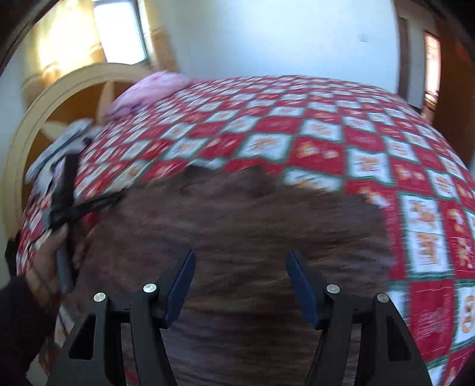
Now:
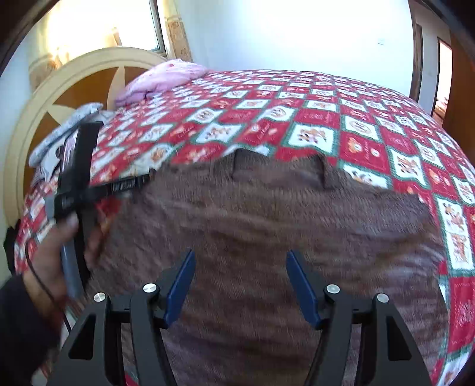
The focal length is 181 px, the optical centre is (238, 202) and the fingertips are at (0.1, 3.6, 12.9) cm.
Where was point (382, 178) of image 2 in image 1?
[332, 179]
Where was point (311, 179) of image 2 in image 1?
[246, 189]
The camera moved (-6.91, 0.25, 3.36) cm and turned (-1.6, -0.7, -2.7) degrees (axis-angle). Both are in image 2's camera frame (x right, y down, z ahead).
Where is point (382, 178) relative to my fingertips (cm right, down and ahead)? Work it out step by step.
Same point in image 1: (332, 179)
Lens distortion: too large to triangulate
Depth ≈ 20.0 cm
Right of the camera ≈ 20.8 cm
Down from the camera ≈ -3.6 cm
Offset = (right, down, depth) − fingertips = (20.8, -3.6, 20.0) − (0.1, 3.6, 12.9) = (20.7, -7.2, 7.1) cm
Is that point where the fingertips would close? no
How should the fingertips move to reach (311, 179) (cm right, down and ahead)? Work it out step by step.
Same point in image 1: (246, 189)
Lens distortion: too large to triangulate
Depth ≈ 19.4 cm
Right of the camera ≈ 8.4 cm
Down from the camera ≈ -2.6 cm
Offset = (right, down, depth) − fingertips = (8.4, -2.6, 19.4) − (0.1, 3.6, 12.9) = (8.3, -6.2, 6.5) cm
Is that point where the fingertips would close? no
